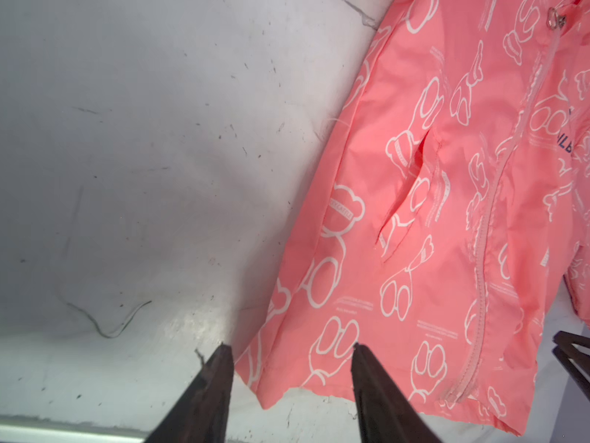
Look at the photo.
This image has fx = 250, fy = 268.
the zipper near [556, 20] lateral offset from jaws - right by 30 cm
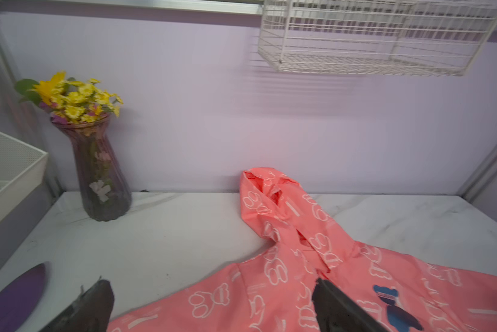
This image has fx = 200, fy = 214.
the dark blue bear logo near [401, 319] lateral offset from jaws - right by 30 cm
